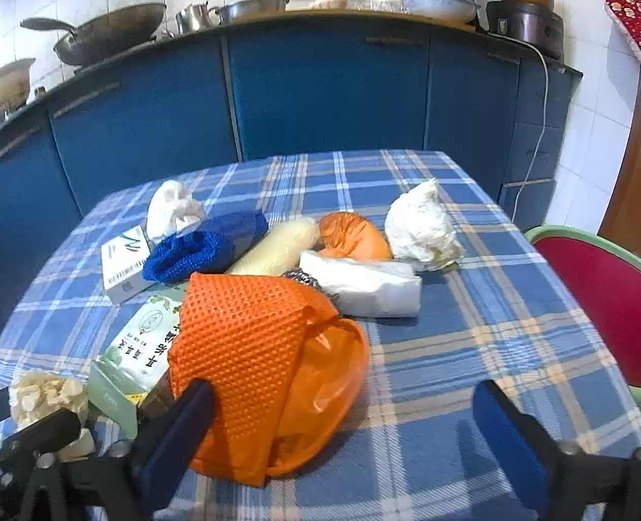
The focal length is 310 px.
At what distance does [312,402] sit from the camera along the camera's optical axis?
111mm

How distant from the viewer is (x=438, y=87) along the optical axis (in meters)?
0.66

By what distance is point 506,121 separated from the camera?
31.16 inches

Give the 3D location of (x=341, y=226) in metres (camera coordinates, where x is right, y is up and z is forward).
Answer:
(0.015, 0.024, 0.225)

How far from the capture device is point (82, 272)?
0.27m

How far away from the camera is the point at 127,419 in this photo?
0.399ft

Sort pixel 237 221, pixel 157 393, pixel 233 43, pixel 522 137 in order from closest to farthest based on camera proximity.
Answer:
pixel 157 393 < pixel 237 221 < pixel 233 43 < pixel 522 137

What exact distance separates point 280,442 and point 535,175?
1290 millimetres

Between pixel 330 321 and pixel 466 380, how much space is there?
0.08 metres

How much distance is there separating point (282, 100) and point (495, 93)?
2.063 feet

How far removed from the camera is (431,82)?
65.3 centimetres

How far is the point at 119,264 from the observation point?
0.23 metres

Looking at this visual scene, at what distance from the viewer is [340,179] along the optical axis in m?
0.35

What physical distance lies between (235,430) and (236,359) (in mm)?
30

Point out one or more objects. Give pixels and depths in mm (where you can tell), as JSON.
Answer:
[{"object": "orange mesh bag", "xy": [258, 358]}, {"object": "white wrapped packet", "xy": [365, 289], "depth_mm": 170}, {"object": "yellowish sponge roll", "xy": [276, 246], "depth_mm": 208}, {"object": "small orange ball", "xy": [352, 234], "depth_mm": 218}]

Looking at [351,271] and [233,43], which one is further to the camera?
[233,43]

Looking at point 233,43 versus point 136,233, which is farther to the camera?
point 233,43

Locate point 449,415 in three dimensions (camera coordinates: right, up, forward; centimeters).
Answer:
(6.2, -7.4, 12.7)
